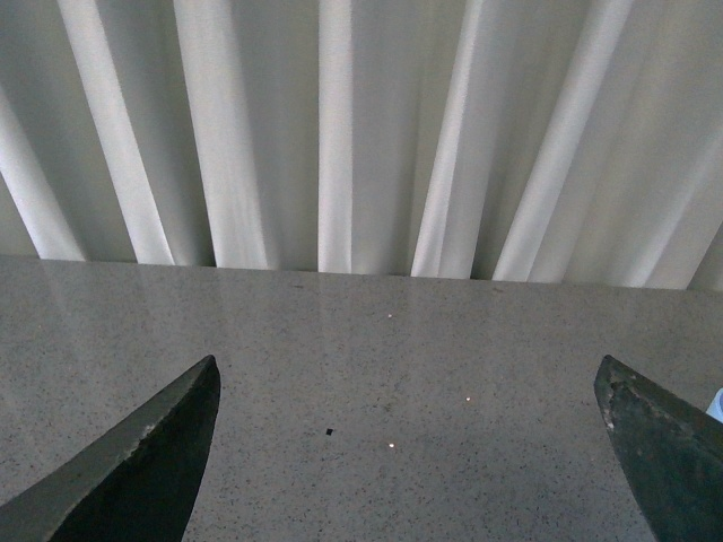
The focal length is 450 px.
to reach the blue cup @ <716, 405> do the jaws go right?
yes

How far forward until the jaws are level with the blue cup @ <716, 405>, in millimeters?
approx. 172 millimeters

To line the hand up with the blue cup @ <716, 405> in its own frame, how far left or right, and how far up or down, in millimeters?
right by 266 millimeters / down by 189 millimeters

